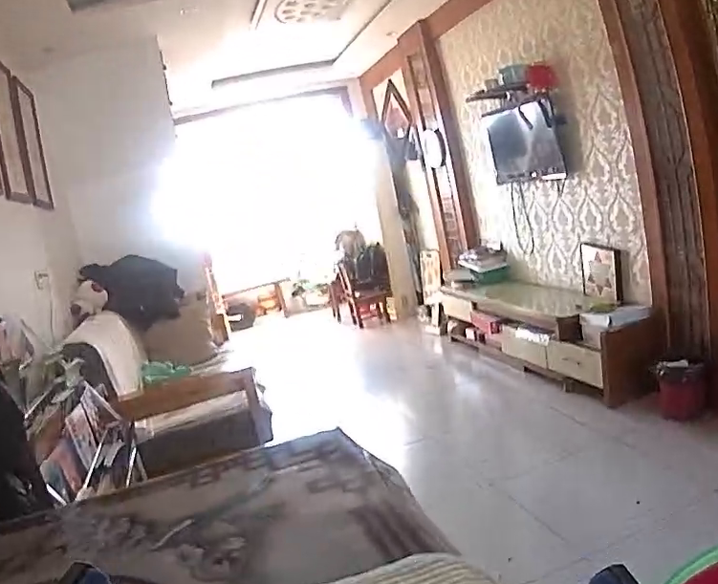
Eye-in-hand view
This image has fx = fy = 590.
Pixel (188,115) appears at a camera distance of 202.0 in.
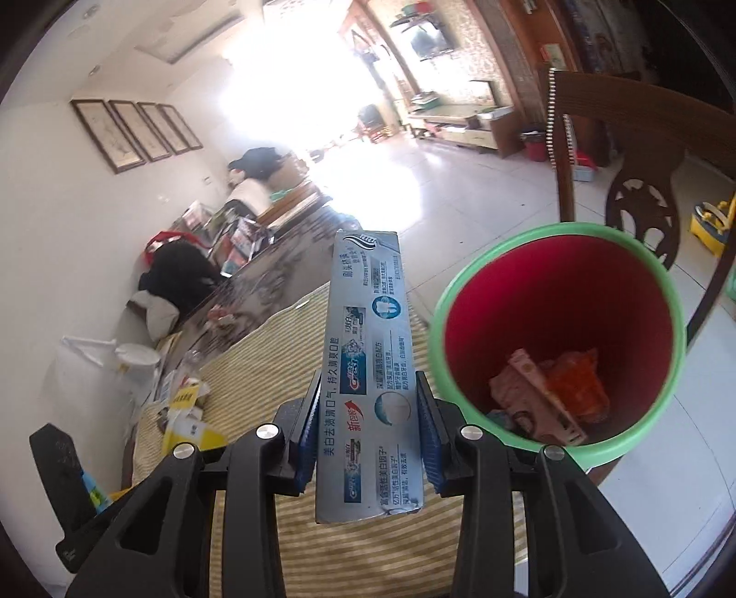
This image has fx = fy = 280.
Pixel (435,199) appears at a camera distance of 82.3 in.
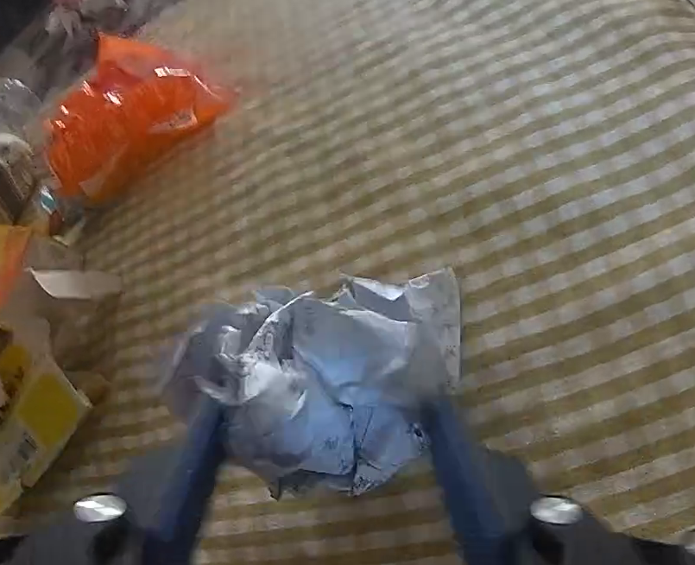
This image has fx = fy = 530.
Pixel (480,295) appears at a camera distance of 6.5 in.
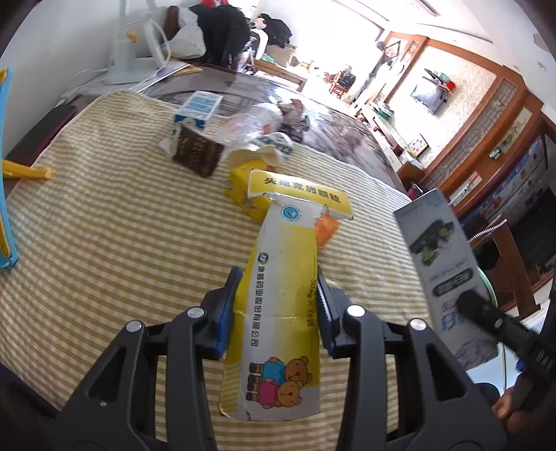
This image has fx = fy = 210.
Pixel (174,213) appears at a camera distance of 8.3 in.
